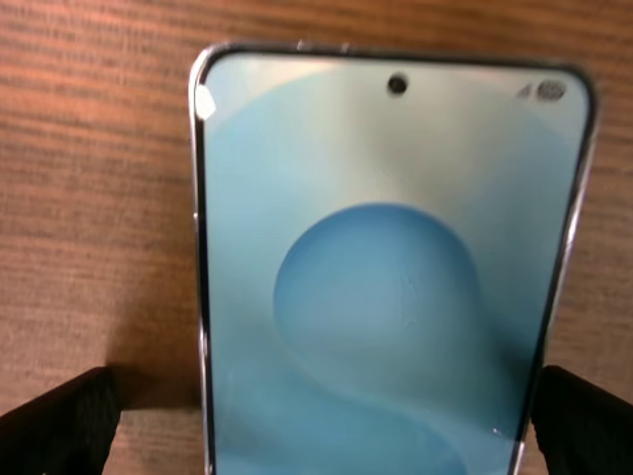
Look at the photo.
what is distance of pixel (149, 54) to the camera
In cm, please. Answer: About 8.0 cm.
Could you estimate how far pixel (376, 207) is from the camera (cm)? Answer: About 7.8 cm.
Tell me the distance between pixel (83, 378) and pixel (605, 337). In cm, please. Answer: About 11.3 cm.
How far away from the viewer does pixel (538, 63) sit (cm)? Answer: About 7.9 cm.
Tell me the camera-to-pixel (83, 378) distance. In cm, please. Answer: About 8.5 cm.
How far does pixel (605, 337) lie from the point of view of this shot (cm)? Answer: About 9.5 cm.
